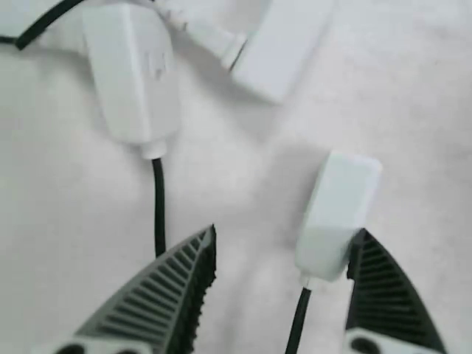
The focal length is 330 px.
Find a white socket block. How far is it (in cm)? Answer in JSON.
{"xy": [335, 206], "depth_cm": 12.6}
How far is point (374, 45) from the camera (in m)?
0.115
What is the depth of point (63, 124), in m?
0.128
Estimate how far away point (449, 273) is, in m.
0.150
